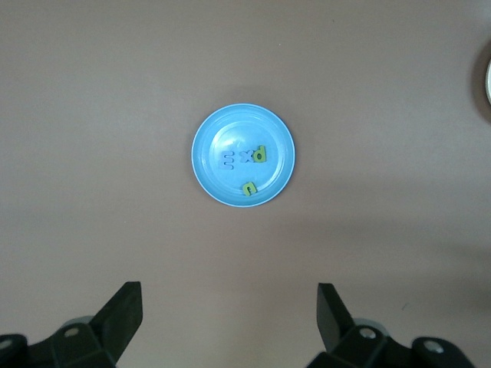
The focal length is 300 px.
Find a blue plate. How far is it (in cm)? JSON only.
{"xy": [242, 152], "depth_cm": 58.8}
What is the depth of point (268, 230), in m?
0.617
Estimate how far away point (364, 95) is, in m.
0.579
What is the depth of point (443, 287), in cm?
62.7
